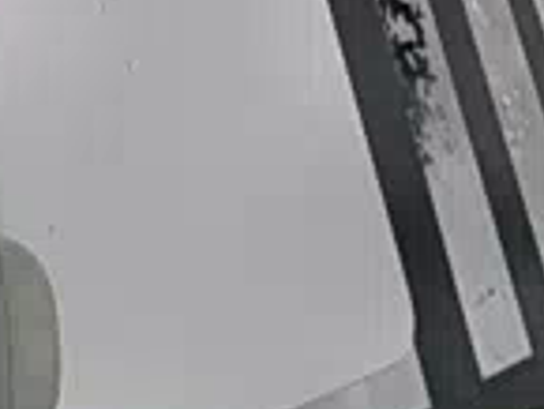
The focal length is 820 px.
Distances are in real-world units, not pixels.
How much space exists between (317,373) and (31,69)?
22.2 cm

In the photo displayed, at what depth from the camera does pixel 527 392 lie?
2.563 metres

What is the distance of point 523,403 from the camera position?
2508mm

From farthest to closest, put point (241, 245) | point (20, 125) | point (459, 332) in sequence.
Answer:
1. point (459, 332)
2. point (241, 245)
3. point (20, 125)

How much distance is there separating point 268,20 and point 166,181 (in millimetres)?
160

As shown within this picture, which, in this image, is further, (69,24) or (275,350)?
(275,350)

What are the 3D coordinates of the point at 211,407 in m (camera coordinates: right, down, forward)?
(-0.028, 0.092, 0.380)

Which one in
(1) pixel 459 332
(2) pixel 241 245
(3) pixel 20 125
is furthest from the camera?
(1) pixel 459 332

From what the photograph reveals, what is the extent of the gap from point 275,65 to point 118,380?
0.233m

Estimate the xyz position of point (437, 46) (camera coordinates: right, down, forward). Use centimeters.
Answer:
(55.0, -53.4, 275.4)

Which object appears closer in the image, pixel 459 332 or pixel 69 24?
pixel 69 24

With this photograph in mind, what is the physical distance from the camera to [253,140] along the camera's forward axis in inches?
18.02

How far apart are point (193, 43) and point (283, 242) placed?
0.393ft

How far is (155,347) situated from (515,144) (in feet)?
9.578

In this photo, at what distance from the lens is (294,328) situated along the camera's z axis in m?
0.443

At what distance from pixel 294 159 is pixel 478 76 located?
2648 mm

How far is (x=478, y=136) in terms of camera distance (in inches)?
111.56

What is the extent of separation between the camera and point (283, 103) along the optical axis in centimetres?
49.1

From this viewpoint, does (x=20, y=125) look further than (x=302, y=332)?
No

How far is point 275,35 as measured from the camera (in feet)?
1.664

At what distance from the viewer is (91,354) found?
0.331m

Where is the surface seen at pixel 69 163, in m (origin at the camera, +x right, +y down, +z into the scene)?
(-0.088, -0.018, 0.346)

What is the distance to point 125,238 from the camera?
36.2cm
